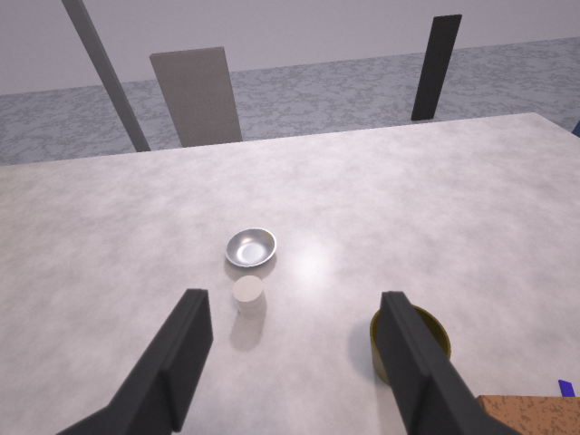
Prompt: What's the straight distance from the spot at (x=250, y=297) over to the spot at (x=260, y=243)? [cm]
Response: roughly 15.4 cm

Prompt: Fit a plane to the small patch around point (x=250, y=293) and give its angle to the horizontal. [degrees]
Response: roughly 0°

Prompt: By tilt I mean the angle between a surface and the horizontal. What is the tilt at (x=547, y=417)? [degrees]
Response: roughly 0°

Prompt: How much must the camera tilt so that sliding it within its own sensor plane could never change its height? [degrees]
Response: roughly 47°

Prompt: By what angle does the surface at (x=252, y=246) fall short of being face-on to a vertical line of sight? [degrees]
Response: roughly 2°

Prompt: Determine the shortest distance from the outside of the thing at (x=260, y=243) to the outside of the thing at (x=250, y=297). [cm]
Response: roughly 4.0 cm

